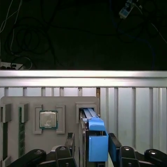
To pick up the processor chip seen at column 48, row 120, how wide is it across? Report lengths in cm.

Around 3.4 cm.

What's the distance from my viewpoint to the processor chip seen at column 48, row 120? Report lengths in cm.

Around 27.7 cm.

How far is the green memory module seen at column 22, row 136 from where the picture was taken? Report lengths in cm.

Around 27.3 cm.

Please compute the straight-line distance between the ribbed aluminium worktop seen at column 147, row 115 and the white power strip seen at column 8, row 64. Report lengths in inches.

Around 44.4 in.

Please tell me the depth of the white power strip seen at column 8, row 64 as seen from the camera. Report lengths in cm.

Around 110.7 cm.

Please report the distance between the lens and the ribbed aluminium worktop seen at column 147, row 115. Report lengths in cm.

Around 30.5 cm.

